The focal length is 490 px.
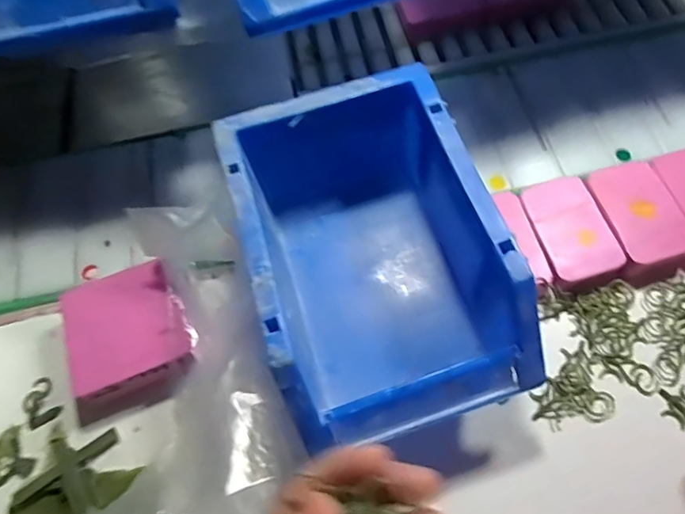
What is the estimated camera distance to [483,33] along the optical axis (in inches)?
16.62

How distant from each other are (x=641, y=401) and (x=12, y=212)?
1.440 ft

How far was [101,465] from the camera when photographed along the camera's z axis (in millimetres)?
296

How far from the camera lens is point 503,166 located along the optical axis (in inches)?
13.69

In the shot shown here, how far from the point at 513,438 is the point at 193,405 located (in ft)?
0.61

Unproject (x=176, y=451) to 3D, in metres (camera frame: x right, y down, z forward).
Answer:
(-0.095, 0.111, 0.290)

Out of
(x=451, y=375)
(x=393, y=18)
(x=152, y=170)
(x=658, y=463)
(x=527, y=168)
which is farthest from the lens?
(x=393, y=18)

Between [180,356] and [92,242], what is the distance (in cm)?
12.2

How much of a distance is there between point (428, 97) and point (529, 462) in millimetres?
212

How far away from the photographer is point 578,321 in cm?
30.0

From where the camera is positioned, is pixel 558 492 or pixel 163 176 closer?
pixel 558 492

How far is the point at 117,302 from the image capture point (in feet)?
1.01

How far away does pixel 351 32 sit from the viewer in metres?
0.44

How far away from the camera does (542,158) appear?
0.35m

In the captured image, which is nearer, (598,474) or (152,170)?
(598,474)

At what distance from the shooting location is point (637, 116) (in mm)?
356

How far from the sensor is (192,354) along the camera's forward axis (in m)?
0.30

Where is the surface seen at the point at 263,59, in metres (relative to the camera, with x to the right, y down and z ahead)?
(-0.067, -0.170, 0.432)

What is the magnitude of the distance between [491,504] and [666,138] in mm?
283

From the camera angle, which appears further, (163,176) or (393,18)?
(393,18)

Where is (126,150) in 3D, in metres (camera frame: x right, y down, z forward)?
(-0.164, -0.081, 0.393)

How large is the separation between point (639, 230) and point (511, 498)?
0.18 m

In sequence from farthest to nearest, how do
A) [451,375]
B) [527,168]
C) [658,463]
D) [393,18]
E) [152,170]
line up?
1. [393,18]
2. [152,170]
3. [527,168]
4. [658,463]
5. [451,375]
